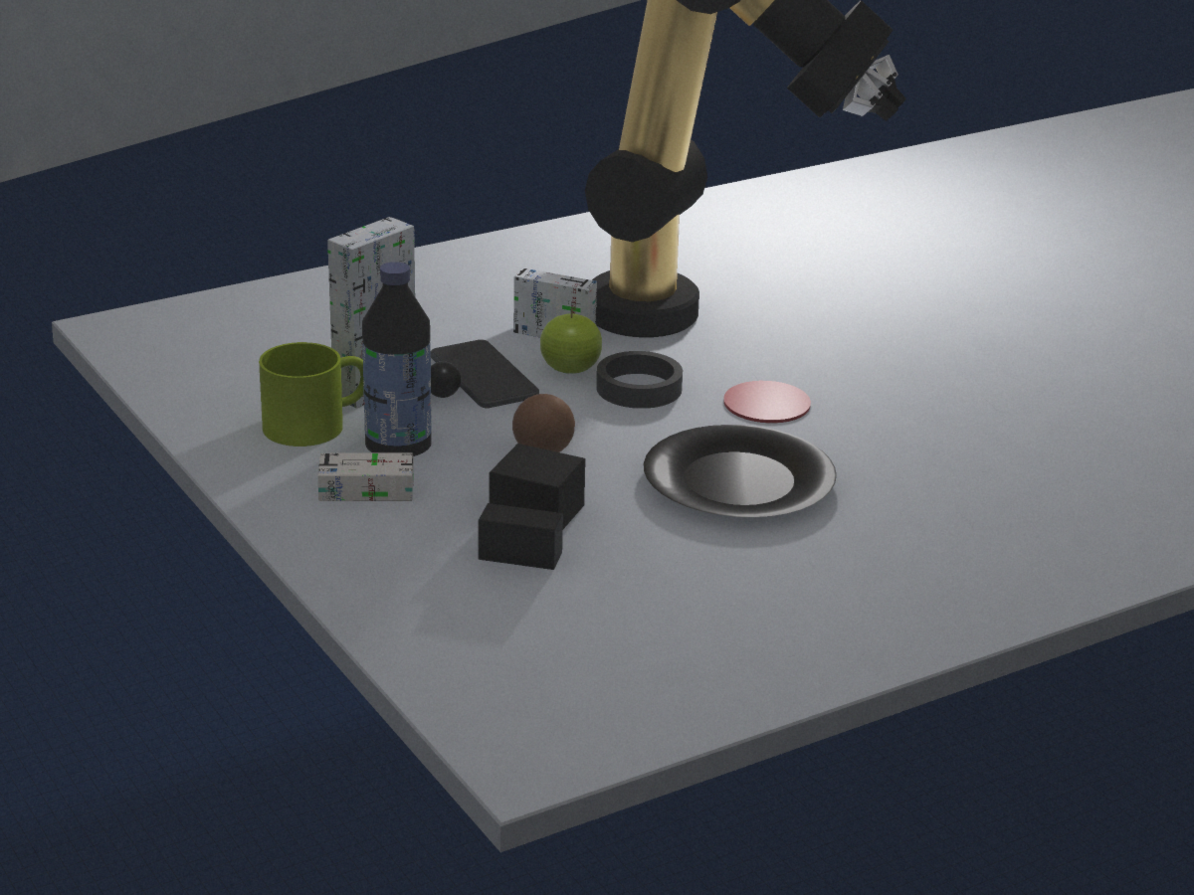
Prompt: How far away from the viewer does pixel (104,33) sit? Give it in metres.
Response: 5.59 m.

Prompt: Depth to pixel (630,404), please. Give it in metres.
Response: 2.45 m.

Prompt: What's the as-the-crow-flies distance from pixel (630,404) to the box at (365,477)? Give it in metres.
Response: 0.35 m.

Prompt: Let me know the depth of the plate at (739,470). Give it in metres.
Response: 2.32 m.

